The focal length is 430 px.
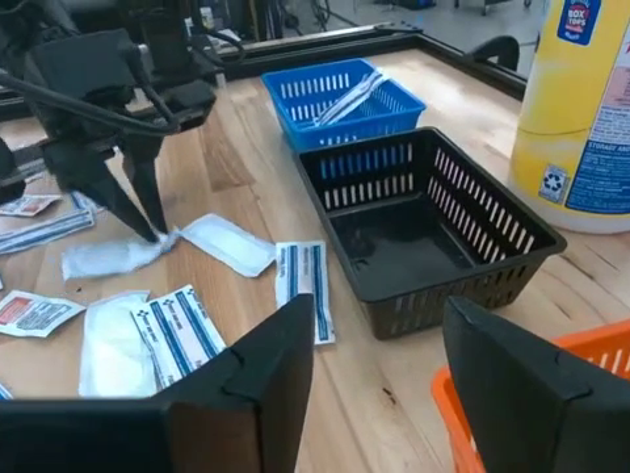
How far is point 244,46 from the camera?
66.2 centimetres

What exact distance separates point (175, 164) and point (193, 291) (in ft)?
0.601

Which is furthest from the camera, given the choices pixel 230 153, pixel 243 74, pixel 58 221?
pixel 243 74

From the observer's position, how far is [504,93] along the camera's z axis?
49.2 centimetres

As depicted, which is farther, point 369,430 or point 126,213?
point 126,213

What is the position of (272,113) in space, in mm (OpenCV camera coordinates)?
(-49, -142, 500)

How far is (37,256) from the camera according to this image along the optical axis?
12.80 inches

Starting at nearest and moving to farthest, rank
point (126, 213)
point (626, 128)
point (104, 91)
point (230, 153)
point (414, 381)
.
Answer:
point (414, 381)
point (626, 128)
point (104, 91)
point (126, 213)
point (230, 153)

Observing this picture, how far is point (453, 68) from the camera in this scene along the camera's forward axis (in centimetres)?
57.5

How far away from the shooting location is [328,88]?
18.02 inches

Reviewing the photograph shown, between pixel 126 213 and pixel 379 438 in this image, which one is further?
pixel 126 213

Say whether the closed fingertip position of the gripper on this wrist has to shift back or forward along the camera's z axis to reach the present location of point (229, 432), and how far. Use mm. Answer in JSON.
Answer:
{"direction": "back", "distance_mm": 59}

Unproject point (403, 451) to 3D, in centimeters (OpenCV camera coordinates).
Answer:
(4.0, 9.6, 18.8)

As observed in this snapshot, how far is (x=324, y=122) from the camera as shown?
0.428 meters

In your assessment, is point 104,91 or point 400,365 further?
point 104,91

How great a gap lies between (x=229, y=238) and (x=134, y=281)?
70 mm

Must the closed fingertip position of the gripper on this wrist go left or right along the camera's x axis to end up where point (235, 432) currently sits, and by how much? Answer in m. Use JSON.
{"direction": "left", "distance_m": 0.026}

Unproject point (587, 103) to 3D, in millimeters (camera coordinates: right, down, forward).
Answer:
(159, -78, 240)

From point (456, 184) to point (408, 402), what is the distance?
6.04 inches

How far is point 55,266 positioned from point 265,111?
28.6 centimetres

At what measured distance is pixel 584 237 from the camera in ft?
0.937

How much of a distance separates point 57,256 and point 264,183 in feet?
0.547

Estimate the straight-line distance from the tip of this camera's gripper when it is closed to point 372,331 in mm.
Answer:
126

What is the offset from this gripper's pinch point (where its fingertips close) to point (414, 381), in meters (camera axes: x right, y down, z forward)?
(0.033, 0.054, 0.106)

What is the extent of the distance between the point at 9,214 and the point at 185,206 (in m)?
0.150

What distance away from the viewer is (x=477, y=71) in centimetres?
53.6

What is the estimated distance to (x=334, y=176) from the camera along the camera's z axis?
1.039ft
